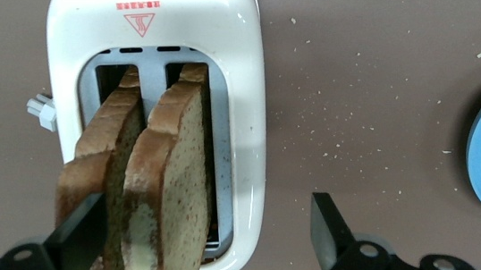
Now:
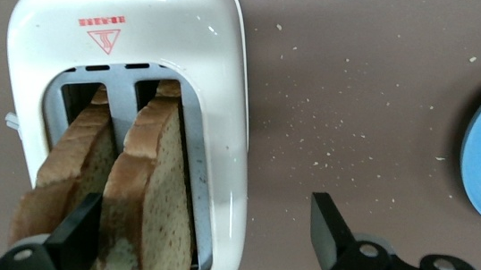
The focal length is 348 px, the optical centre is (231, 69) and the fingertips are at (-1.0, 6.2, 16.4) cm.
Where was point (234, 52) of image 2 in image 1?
[259, 39]
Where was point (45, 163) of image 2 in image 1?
[82, 137]
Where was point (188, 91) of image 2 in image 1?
[215, 73]
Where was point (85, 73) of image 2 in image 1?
[119, 55]
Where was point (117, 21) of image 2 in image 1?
[152, 6]
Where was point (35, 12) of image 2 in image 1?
out of view
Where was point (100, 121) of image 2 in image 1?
[129, 101]
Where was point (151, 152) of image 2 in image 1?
[173, 129]
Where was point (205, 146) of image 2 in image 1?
[230, 126]
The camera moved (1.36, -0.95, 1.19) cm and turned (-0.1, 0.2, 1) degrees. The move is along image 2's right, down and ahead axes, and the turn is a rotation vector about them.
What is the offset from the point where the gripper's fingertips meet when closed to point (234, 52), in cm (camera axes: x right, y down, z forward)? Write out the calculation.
Same point in image 1: (259, 39)
Lens distortion: small
Without the rotation = (259, 39) rotated by (0.1, -0.2, -1) degrees = (257, 38)
Disparity in x = 257 - 234 = 23 px
Pixels from centre = 257 - 231 = 26 px
Depth = (focal length × move right - pixels from centre × move ahead) / disparity = (348 × 1.36 - 26 × 1.19) / 23 = (473.28 - 30.94) / 23 = 442.34 / 23 = 19.2 cm
Right of the camera = (x - centre x) × depth / focal length = (234 - 231) × 19.2 / 348 = 0.2 cm
Down from the camera = (y - centre y) × depth / focal length = (52 - 69) × 19.2 / 348 = -0.9 cm
Offset = (right, down, depth) - fingertips = (0.2, -0.9, 19.2) - (-1.0, 6.2, 16.4) = (1.2, -7.1, 2.8) cm
Between the fingers? no
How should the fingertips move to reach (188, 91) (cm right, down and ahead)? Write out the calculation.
Same point in image 1: (215, 73)
Lens distortion: small
Without the rotation = (215, 73) rotated by (0.1, -0.2, -1) degrees = (214, 73)
Disparity in x = 214 - 188 = 26 px
Pixels from centre = 214 - 231 = -17 px
Depth = (focal length × move right - pixels from centre × move ahead) / disparity = (348 × 1.36 - (-17) × 1.19) / 26 = (473.28 - (-20.23)) / 26 = 493.51 / 26 = 19.0 cm
Right of the camera = (x - centre x) × depth / focal length = (188 - 231) × 19.0 / 348 = -2.3 cm
Down from the camera = (y - centre y) × depth / focal length = (91 - 69) × 19.0 / 348 = 1.2 cm
Offset = (right, down, depth) - fingertips = (-2.3, 1.2, 19.0) - (-1.0, 6.2, 16.4) = (-1.3, -5.0, 2.6) cm
Between the fingers? no
